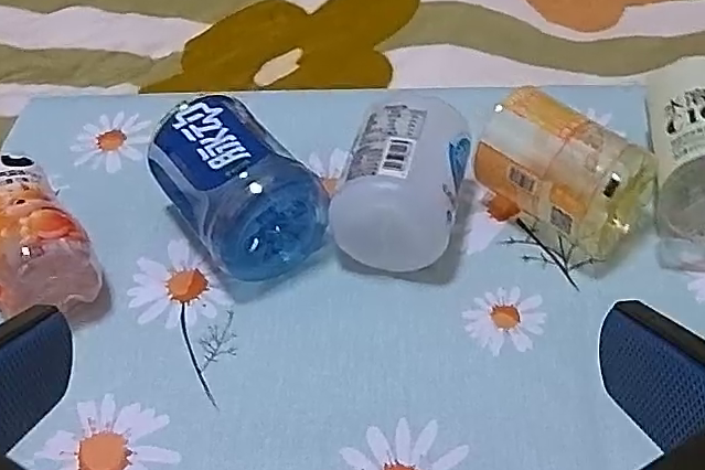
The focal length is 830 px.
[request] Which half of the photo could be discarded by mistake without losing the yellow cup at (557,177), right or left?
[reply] left
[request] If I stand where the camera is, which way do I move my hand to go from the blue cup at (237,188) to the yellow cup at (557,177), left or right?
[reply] right
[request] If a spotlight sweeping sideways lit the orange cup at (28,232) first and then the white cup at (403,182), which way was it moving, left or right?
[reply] right
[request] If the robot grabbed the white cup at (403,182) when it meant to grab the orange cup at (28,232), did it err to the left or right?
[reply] right
